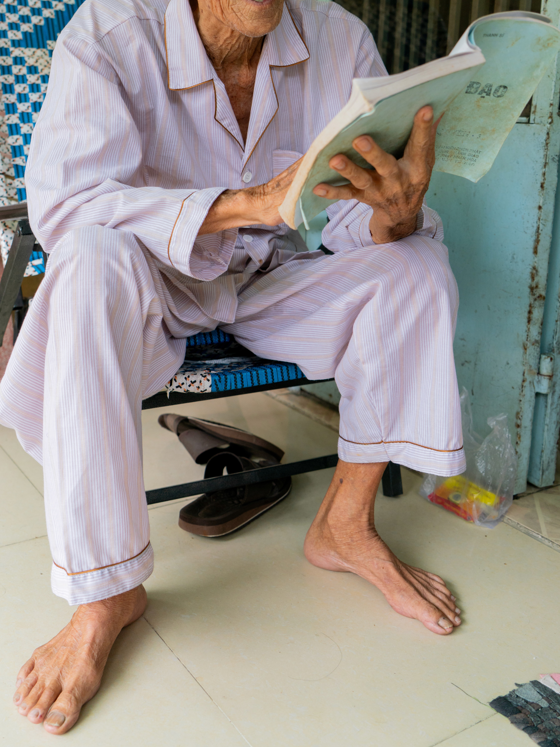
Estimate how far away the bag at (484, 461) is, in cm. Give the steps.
Edges: (503, 413), (460, 516)
True size ~ 18.8 cm
Size in the image = sqrt((503 - 460)**2 + (516 - 413)**2) = 112 px
Focal length ~ 830 px
Distance = focal length * true size / size in the image = 830 * 18.8 / 112 = 139.3 cm
